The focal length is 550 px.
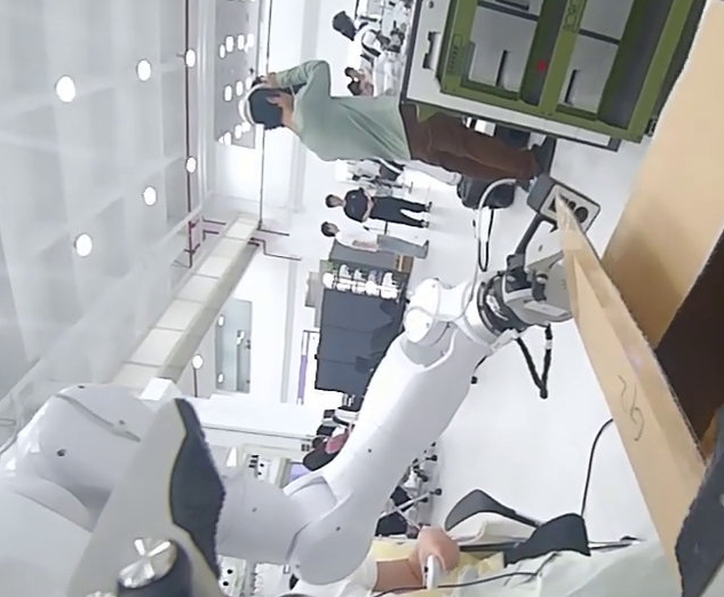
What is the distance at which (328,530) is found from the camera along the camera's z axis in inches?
26.21

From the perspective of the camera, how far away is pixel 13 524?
35.3 centimetres

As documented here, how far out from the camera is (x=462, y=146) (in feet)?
9.49

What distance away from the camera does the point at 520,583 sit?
0.89 m

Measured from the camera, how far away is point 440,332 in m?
0.60

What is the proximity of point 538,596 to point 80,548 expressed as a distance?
0.65m

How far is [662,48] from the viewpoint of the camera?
1636 millimetres

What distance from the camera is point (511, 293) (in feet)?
1.61

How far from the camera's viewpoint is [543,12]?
6.035 ft

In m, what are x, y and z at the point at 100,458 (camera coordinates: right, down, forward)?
(-0.220, 0.135, 0.485)

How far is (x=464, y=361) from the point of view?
0.60 m

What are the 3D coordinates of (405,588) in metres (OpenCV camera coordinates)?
(0.076, 0.618, 1.094)

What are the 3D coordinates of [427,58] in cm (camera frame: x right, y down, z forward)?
(22.0, -83.3, 200.5)
